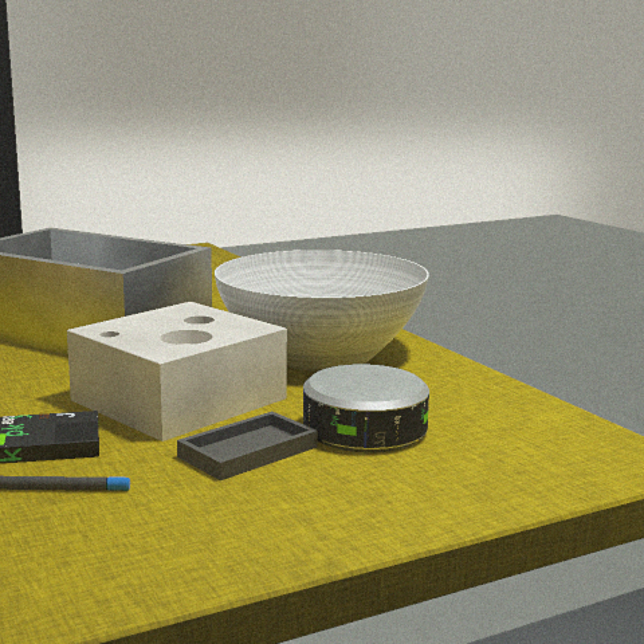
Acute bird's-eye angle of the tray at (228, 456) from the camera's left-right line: 43°
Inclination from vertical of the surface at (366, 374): 90°
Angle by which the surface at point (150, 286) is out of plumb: 0°
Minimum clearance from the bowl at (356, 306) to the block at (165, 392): 1.2 centimetres
